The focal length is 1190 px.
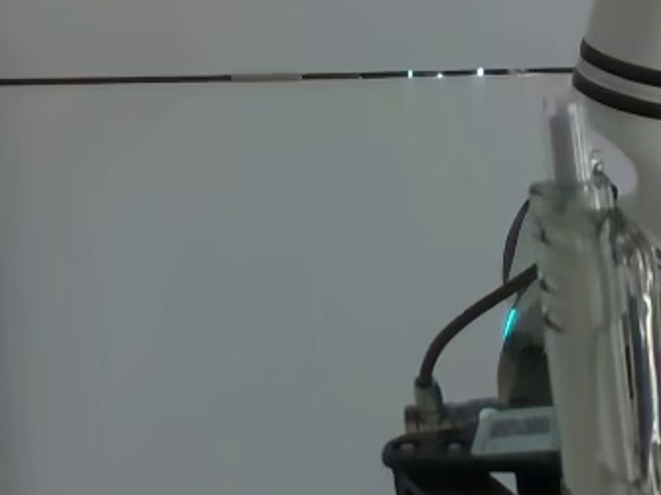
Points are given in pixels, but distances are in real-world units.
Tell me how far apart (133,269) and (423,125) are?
221 mm

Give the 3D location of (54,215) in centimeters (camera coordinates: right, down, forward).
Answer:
(-18.4, -2.1, 81.1)

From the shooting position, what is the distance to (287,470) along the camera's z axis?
0.859m

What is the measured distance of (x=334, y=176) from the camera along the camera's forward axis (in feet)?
2.688

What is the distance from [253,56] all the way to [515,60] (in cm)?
17.6

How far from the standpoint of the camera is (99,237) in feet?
2.676

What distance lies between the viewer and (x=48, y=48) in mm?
781

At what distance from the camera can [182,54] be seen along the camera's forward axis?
2.596 ft

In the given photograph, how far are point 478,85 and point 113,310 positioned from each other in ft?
0.961

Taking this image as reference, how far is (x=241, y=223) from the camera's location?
82.0 cm

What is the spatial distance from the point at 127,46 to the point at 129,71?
0.054 ft

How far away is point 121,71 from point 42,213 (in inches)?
4.29

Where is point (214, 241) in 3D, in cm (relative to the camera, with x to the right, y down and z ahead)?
(-7.9, -0.4, 82.1)

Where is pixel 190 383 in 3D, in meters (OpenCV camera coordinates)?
(-0.099, 0.096, 0.841)

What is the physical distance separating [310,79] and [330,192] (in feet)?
0.251

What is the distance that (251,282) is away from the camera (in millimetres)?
829

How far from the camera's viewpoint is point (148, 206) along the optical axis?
2.669ft

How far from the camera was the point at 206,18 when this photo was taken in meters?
0.786
